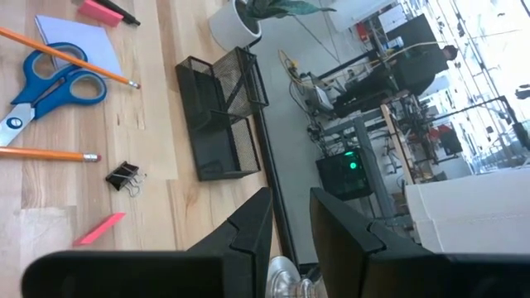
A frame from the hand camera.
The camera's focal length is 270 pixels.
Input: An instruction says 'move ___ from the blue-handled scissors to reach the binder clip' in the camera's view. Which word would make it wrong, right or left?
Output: Left
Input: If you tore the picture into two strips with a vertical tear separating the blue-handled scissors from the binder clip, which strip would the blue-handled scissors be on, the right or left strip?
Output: Left
